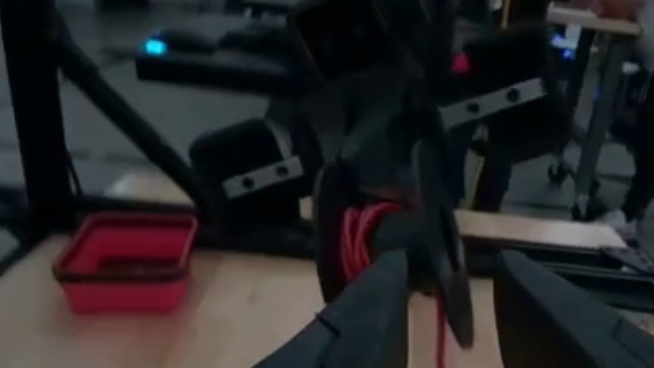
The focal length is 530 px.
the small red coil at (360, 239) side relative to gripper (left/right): Left
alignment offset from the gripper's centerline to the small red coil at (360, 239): Left by 1.0 in, down by 1.3 in
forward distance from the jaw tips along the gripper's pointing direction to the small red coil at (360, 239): 3.1 in
